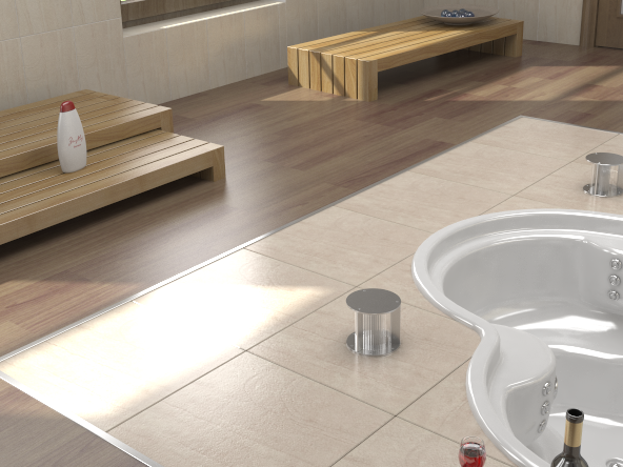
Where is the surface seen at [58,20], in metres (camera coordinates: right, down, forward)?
(-1.21, -1.02, 4.41)

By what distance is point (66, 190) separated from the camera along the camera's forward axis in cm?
340

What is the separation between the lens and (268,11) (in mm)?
5524

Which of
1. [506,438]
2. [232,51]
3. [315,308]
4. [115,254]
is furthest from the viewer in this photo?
[232,51]

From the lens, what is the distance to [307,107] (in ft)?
16.0

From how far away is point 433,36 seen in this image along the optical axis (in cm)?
544

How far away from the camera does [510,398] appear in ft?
8.16

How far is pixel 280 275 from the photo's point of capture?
3022 mm

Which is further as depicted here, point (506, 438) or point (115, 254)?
point (115, 254)

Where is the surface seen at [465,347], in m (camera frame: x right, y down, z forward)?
(0.42, 0.31, 2.58)

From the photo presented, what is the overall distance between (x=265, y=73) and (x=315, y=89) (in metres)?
0.53

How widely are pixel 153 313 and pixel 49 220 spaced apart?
704mm

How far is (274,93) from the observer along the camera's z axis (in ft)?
17.0

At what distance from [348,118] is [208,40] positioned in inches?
41.6

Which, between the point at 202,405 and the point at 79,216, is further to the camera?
the point at 79,216

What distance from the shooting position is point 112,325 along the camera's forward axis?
2.73 m

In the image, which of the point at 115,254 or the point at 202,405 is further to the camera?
the point at 115,254

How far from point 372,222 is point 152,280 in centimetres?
86

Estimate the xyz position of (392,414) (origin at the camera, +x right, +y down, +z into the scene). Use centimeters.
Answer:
(19, 44, 229)

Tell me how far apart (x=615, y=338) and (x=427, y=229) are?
0.77m

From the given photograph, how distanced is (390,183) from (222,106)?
1.48 metres

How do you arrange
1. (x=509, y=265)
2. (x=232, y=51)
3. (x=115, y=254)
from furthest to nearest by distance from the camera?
(x=232, y=51)
(x=509, y=265)
(x=115, y=254)

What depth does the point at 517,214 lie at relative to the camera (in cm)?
341
